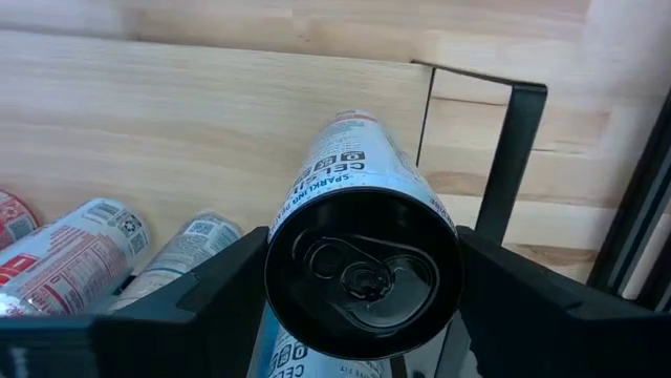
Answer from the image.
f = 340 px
How far should the end effector advance along its axis to be level with the silver-and-red can at (66, 266)?
a. 4.6 cm b. 8.1 cm
=> b
Is the target, the silver-and-red can at (66, 266), left or right of where the fingers are?
a. right b. left
=> b
Tell the distance of the fingers tips to the black-topped can at (364, 267). Report lengths in cm.
=> 1.9 cm
vertical offset of the silver-and-red can at (66, 266) from the tool axis in the gripper's frame?
a. down 6.1 cm b. up 6.1 cm
=> a
